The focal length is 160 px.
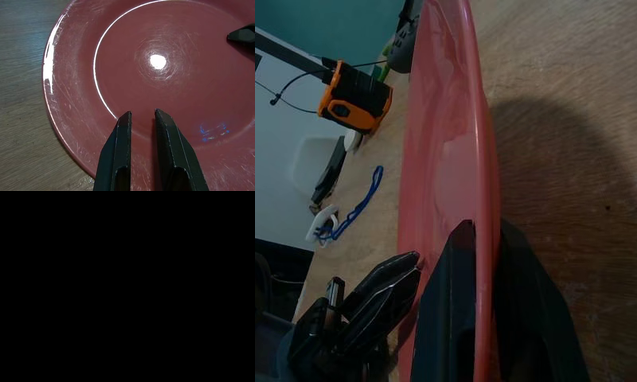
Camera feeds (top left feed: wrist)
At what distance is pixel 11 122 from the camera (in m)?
0.115

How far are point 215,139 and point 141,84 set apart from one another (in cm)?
6.2

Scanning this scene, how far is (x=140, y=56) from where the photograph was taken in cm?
13.2

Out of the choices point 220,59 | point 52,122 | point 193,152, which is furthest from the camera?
point 220,59

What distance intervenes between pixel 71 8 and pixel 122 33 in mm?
47

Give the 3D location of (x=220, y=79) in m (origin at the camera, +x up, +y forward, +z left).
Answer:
(0.012, 0.126, -0.068)

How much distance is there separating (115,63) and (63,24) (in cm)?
5.3

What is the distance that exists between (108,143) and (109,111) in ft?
0.125

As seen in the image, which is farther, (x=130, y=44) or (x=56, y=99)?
(x=130, y=44)

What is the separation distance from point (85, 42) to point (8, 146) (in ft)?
0.296

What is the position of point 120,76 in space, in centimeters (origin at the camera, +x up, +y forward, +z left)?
(1.5, 12.6, 0.8)

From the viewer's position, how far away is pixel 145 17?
14.9 cm

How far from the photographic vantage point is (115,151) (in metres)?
0.072

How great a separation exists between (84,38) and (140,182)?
0.363 ft

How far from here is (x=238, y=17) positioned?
0.495 feet

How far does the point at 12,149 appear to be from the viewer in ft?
0.351

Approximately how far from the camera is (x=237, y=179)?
0.094 m

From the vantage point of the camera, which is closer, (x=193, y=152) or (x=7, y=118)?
(x=193, y=152)

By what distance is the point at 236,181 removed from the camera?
0.093 metres

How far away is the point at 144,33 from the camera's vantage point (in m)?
0.141

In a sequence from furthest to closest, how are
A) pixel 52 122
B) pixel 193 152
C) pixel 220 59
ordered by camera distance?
pixel 220 59, pixel 52 122, pixel 193 152

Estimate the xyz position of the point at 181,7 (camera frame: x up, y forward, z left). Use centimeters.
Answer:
(8.3, 15.4, -4.7)

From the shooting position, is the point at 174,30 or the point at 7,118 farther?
the point at 174,30
